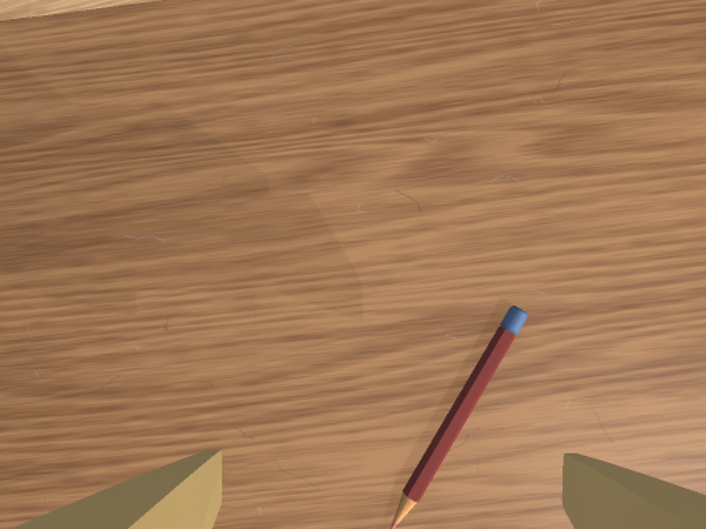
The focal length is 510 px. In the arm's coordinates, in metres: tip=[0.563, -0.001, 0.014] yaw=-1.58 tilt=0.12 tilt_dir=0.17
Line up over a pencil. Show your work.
Pencil: at (459, 411)
Spot straight below the gripper: (382, 407)
Error right in the picture ≈ 0.030 m
Error up in the picture ≈ 0.001 m
Picture right, in the arm's axes = (cos(yaw), sin(yaw)) = (cos(-1.58), sin(-1.58)) = (-0.009, -1.000)
Picture up, in the arm's axes = (-sin(yaw), cos(yaw)) = (1.000, -0.009)
Move = error right * picture right + error up * picture up = 0.030 * (-0.009, -1.000) + 0.001 * (1.000, -0.009) = (0.001, -0.030) m
New position = tip + move = (0.563, -0.001) + (0.001, -0.030) = (0.564, -0.031) m
Distance to move = sqrt(0.001^2 + (-0.030)^2) = 0.030 m
Lined up before moving (within 0.02 m)? 0.030 >= 0.02, so no
